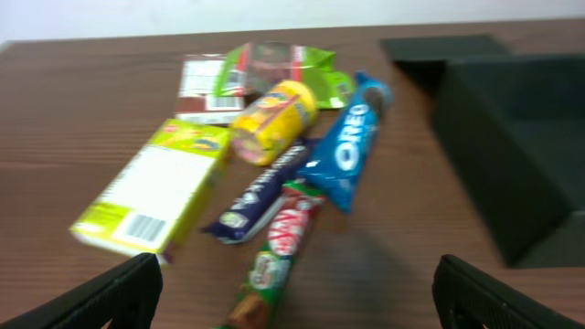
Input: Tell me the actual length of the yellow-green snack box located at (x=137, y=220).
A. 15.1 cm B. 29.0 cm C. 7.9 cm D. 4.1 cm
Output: A
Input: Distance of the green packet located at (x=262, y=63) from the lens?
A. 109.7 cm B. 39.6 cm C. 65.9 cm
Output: B
